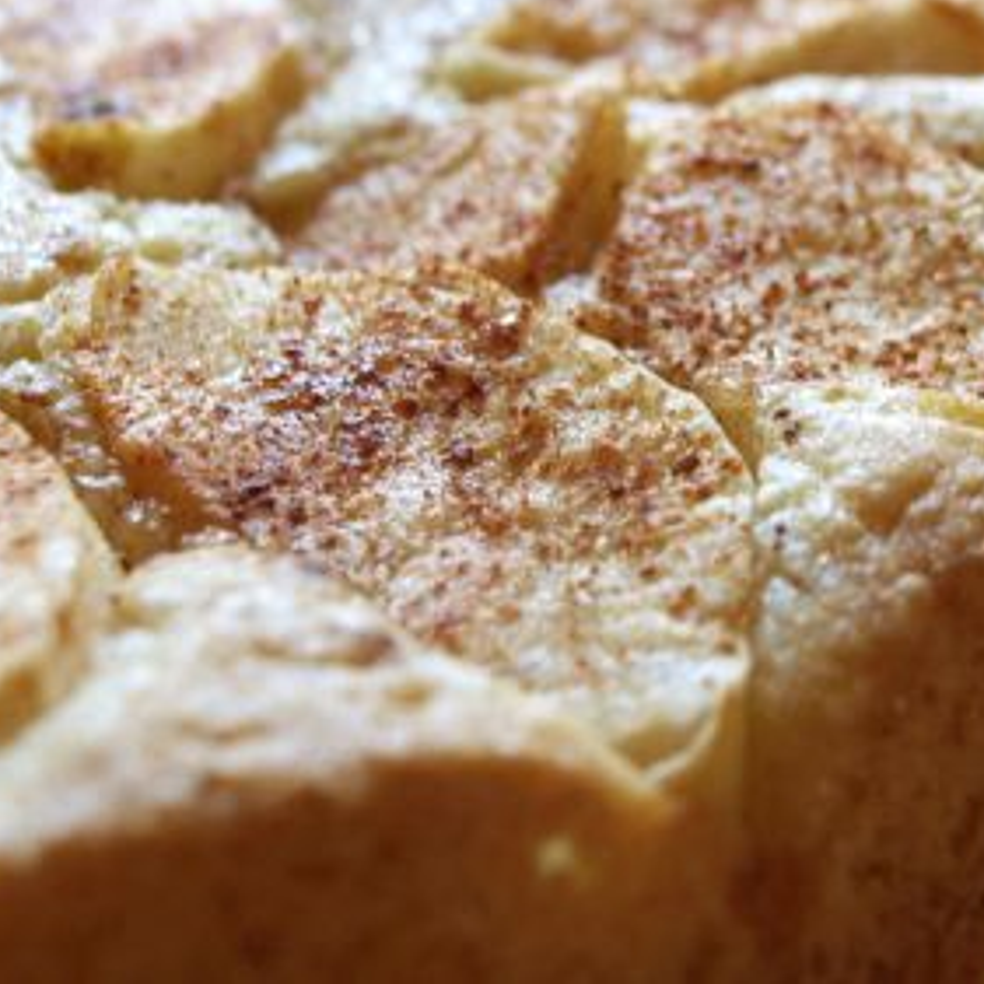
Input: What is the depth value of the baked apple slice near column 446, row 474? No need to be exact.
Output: 30 cm
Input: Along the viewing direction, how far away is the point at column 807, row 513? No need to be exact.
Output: 29 cm
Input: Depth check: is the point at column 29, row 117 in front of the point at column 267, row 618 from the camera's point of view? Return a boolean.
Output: false
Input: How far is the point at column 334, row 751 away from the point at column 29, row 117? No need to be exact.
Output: 9 cm
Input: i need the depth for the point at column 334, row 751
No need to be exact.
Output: 27 cm
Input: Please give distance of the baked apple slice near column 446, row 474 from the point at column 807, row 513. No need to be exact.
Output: 3 cm
